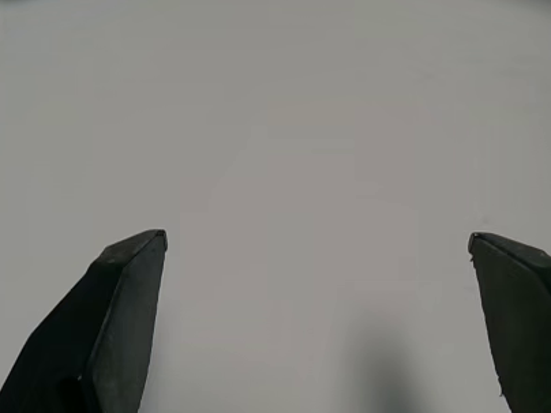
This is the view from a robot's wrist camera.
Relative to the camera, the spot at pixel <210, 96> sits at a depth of 27 cm.
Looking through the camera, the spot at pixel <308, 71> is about 29 cm away.
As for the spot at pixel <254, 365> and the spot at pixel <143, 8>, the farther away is the spot at pixel <143, 8>.
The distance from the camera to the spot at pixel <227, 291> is 20 cm.
